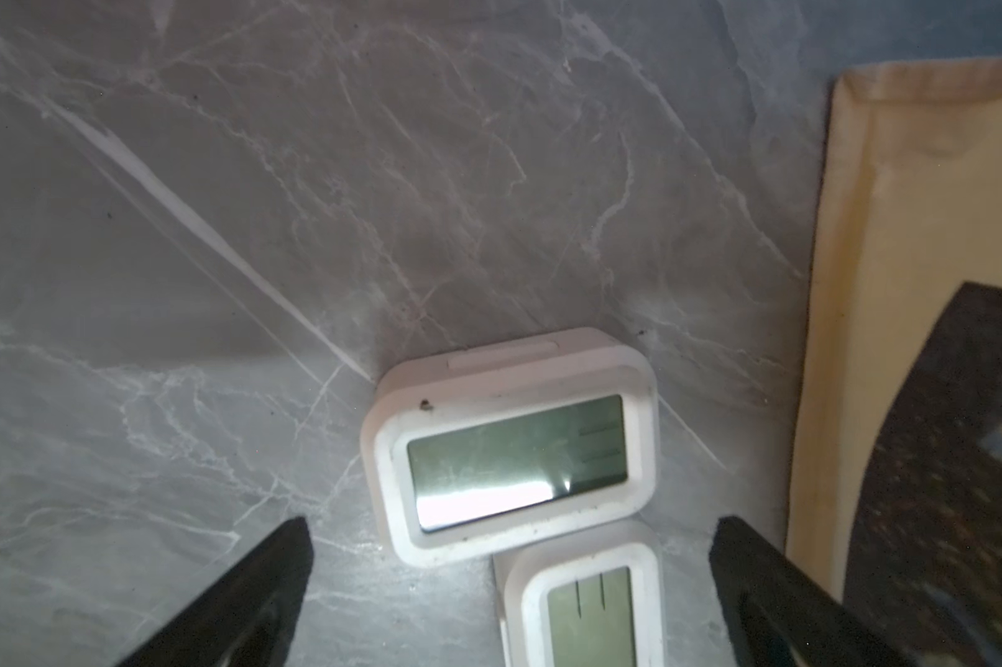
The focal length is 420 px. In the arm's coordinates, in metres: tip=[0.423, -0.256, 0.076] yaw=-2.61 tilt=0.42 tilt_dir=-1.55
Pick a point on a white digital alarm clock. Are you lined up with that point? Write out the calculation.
White digital alarm clock: pixel (510, 450)
Going straight down, the gripper lands at: (496, 478)
Error right in the picture ≈ 0.005 m
Error up in the picture ≈ 0.008 m
Picture right, in the arm's axes = (cos(yaw), sin(yaw)) = (cos(-2.61), sin(-2.61)) = (-0.862, -0.507)
Picture up, in the arm's axes = (-sin(yaw), cos(yaw)) = (0.507, -0.862)
Move = error right × picture right + error up × picture up = 0.005 × (-0.862, -0.507) + 0.008 × (0.507, -0.862) = (0.000, -0.009) m
New position = tip + move = (0.423, -0.256) + (0.000, -0.009) = (0.423, -0.265) m
Distance to move = √(0.000² + (-0.009)²) = 0.009 m
Lined up (within 0.02 m)? 0.009 < 0.02, so yes
